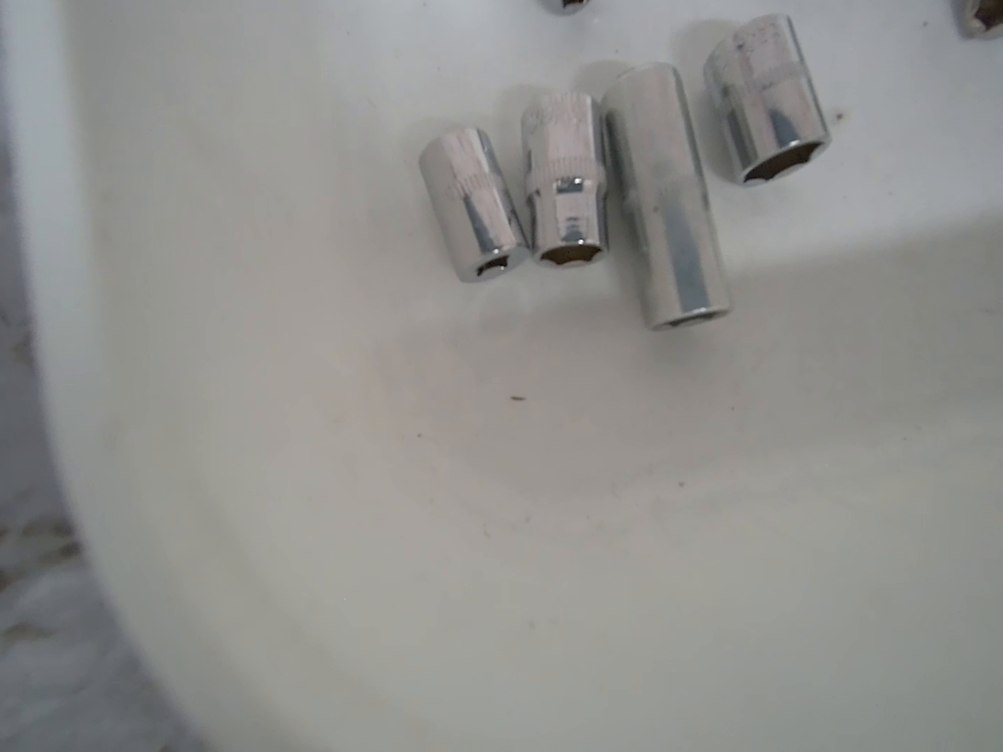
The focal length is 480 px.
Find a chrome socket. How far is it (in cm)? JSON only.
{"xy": [652, 146], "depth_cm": 9.4}
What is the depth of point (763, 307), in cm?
10.0
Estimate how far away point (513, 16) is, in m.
0.107
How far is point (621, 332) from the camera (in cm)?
10.0
